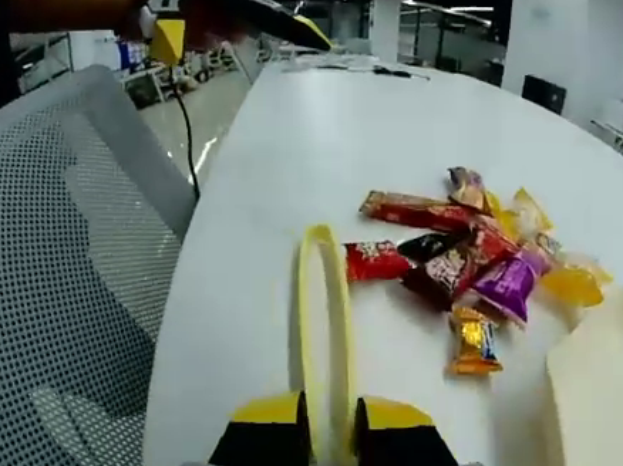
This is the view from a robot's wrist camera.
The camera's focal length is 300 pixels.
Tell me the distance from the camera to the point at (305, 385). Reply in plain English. Somewhere near 4.8 in.
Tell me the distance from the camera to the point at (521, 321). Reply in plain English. Somewhere near 5.1 in.
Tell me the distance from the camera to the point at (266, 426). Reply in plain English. Somewhere near 3.1 in.
